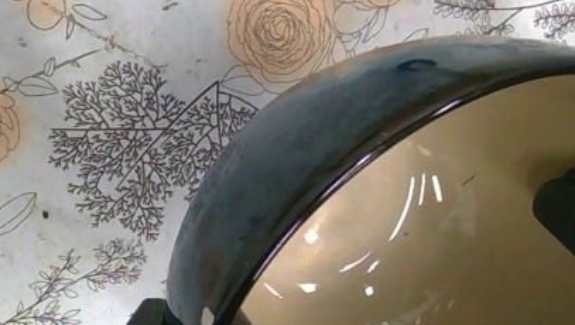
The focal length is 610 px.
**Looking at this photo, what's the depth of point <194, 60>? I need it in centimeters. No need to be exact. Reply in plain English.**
The distance from the camera to point <194, 60> is 20cm.

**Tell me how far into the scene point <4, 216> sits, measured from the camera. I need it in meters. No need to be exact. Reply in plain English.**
In this image, the depth of point <4, 216> is roughly 0.19m.

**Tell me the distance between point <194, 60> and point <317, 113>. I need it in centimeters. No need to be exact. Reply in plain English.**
A straight line from point <194, 60> to point <317, 113> would be 11cm long.

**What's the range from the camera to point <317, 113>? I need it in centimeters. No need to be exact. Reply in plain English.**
The depth of point <317, 113> is 11cm.

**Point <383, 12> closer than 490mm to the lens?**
yes

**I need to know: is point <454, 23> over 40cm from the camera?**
no

